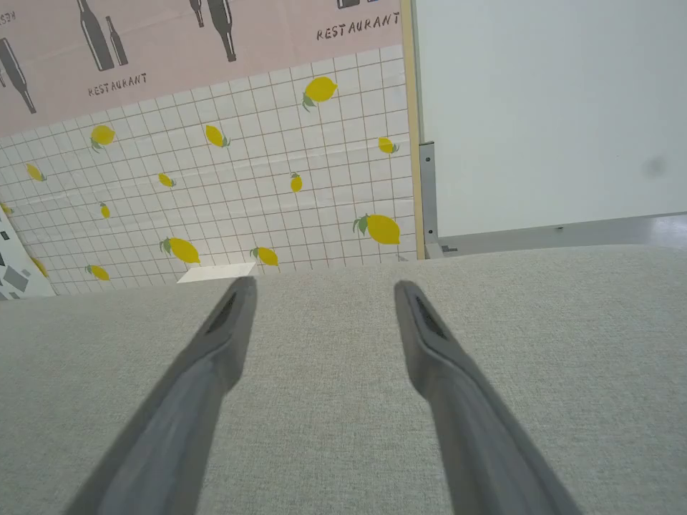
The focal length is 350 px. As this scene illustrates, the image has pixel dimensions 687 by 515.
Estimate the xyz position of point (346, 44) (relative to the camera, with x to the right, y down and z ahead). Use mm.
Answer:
(7, -443, 731)

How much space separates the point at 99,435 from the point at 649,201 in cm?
127.1

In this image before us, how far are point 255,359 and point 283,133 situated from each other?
652 mm

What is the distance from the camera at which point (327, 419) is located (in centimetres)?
23.5

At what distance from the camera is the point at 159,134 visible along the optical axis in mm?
843

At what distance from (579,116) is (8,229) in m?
1.68

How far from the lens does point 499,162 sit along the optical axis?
38.31 inches

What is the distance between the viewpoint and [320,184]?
87.1cm

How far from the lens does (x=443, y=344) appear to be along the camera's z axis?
8.5 centimetres

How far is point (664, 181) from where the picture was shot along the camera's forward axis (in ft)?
3.15

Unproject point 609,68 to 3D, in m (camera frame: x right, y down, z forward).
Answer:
(0.620, -0.442, 0.855)

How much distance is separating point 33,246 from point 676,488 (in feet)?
4.80

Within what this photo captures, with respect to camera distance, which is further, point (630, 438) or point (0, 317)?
point (0, 317)

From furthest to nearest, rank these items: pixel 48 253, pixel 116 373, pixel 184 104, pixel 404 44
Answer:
pixel 48 253
pixel 184 104
pixel 404 44
pixel 116 373

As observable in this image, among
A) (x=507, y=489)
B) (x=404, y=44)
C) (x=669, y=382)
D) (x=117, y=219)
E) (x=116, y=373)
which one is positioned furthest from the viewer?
(x=117, y=219)

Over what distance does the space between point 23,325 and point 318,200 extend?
0.63 metres

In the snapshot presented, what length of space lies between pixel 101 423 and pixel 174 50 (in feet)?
2.64

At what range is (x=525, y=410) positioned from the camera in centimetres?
22.5

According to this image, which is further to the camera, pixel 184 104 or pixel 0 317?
pixel 184 104

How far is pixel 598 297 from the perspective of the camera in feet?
1.05

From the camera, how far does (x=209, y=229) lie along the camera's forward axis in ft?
3.14

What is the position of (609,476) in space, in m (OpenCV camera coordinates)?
(0.135, 0.112, 0.187)

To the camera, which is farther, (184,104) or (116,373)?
(184,104)
